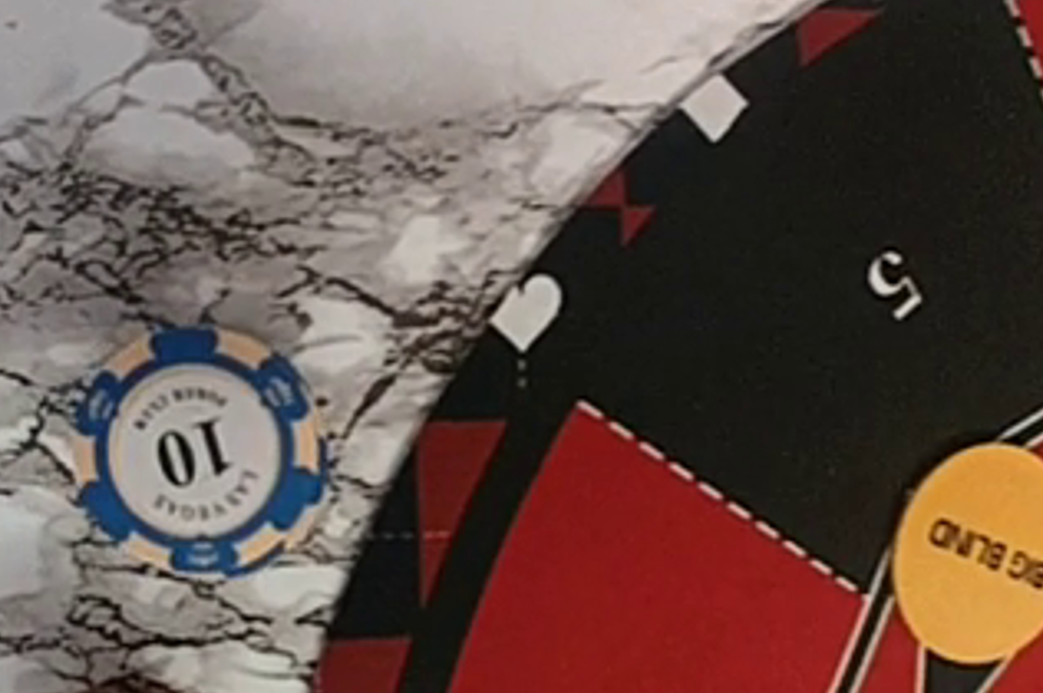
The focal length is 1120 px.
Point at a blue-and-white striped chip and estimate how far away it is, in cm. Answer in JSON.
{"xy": [202, 463], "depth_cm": 17.7}
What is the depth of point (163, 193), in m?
0.22
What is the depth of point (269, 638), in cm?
21.9
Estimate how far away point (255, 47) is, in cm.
22.4
